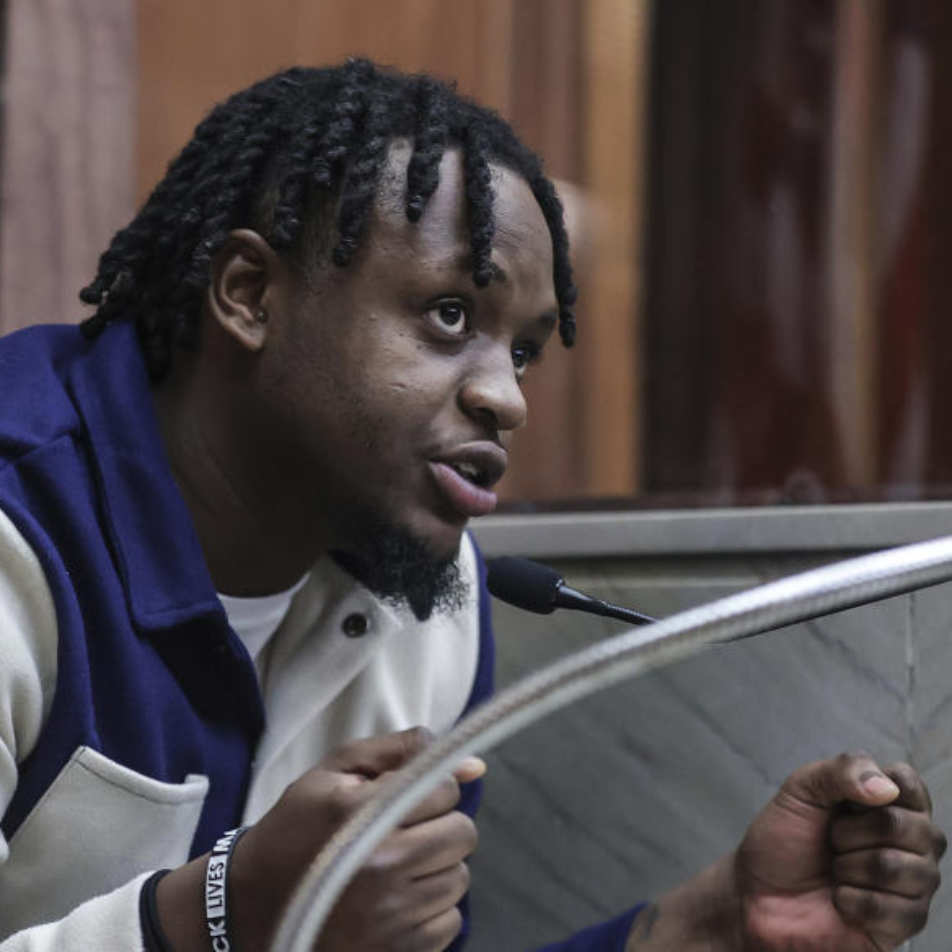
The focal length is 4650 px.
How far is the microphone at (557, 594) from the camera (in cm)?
201.1
